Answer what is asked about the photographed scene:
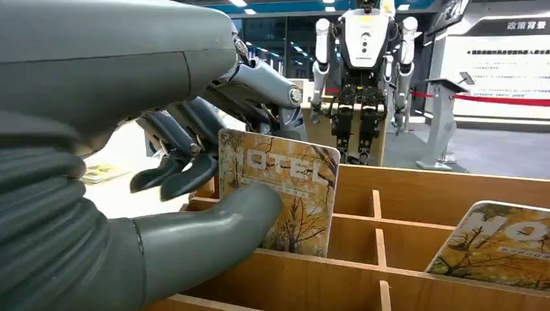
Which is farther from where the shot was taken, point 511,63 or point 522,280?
point 511,63

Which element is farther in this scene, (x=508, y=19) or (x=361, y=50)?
(x=508, y=19)

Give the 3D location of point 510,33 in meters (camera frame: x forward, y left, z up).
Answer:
(3.682, -3.120, 1.633)

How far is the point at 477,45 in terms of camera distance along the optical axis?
12.143 ft

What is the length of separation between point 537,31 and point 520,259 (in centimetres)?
518.9

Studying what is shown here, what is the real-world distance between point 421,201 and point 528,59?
16.531 feet

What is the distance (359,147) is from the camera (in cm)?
194.1

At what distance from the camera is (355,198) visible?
15.2cm

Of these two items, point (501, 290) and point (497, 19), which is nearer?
point (501, 290)

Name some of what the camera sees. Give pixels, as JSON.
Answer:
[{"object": "card", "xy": [283, 192]}]

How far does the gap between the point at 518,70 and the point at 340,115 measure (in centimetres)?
349.6

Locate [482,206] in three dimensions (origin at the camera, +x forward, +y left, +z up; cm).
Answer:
(7.8, -5.8, -1.4)

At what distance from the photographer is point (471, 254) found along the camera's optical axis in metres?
0.093

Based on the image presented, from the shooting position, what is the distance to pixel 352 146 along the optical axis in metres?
1.986

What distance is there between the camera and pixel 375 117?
187.3 cm

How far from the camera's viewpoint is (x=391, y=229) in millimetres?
125

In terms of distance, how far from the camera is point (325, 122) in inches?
80.78

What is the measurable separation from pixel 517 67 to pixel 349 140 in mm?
3420
